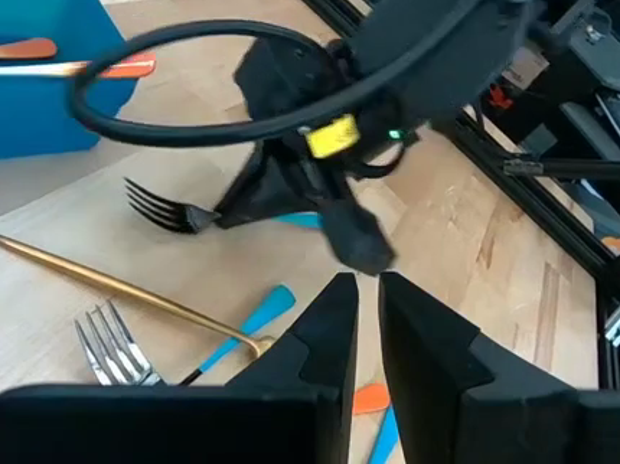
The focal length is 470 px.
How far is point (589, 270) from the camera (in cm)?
64.9
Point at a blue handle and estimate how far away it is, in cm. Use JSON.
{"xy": [277, 304], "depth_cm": 32.0}
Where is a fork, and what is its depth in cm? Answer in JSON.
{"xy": [113, 353], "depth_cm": 24.7}
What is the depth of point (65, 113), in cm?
27.0
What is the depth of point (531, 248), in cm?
59.3
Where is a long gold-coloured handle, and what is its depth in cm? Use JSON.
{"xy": [46, 260], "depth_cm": 25.3}
